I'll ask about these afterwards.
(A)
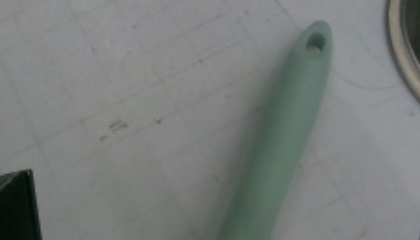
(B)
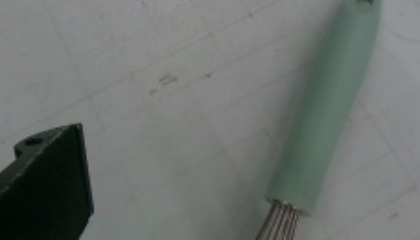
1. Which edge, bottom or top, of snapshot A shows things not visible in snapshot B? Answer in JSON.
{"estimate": "top"}
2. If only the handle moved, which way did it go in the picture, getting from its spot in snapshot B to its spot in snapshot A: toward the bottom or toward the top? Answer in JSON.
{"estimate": "toward the bottom"}
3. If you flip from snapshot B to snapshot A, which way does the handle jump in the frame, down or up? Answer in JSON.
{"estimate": "down"}
